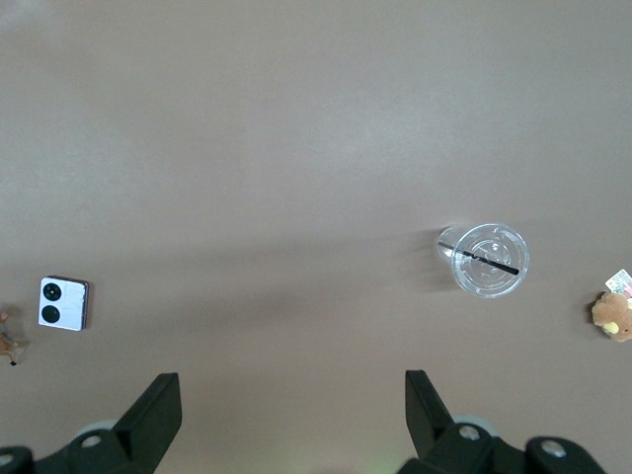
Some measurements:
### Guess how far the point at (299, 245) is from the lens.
633 millimeters

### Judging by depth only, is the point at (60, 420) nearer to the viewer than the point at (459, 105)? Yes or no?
no

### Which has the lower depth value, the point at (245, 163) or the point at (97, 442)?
the point at (97, 442)

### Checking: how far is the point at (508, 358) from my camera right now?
649 millimeters

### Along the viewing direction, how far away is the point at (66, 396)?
687 millimeters

